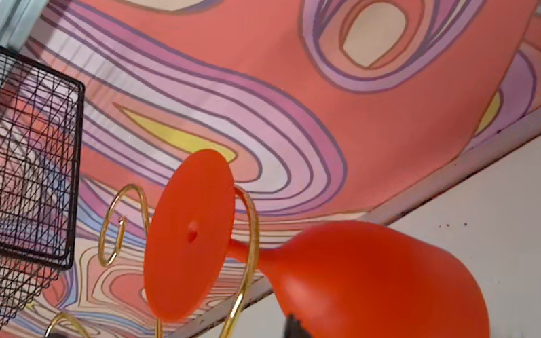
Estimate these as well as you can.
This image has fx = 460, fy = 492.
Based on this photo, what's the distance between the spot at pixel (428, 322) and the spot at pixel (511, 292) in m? approximately 0.243 m
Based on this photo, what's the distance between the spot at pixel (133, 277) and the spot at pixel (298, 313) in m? approximately 0.490 m
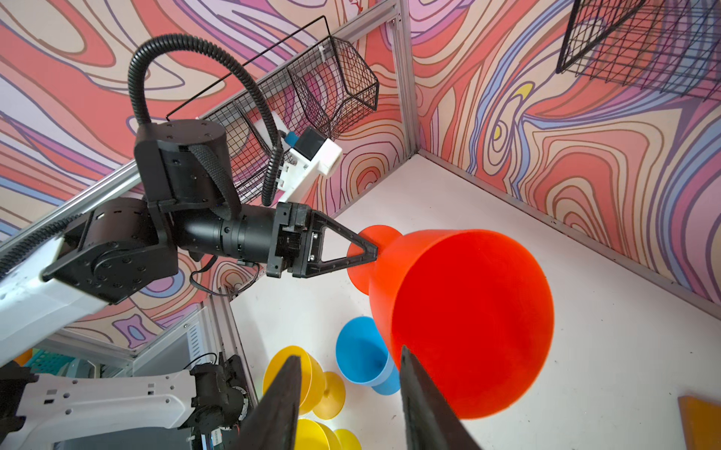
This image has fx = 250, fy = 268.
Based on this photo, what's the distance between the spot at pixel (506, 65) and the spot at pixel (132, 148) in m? approximately 0.726 m
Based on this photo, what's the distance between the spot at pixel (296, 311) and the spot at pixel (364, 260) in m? approximately 0.413 m
